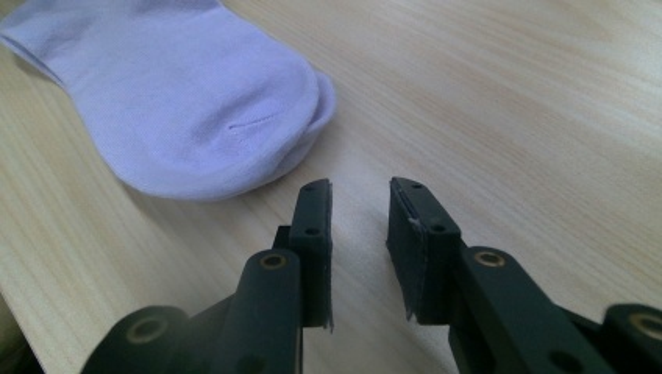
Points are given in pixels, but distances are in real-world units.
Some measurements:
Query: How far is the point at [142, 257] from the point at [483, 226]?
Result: ~11.8 centimeters
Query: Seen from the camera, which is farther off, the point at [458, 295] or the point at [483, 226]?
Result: the point at [483, 226]
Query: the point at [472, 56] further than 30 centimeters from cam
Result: nope
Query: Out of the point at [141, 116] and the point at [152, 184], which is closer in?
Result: the point at [152, 184]
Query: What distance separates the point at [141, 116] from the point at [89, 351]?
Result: ~9.1 centimeters
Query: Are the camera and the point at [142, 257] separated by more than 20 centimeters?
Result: nope
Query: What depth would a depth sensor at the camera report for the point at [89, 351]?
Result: ~10.6 centimeters
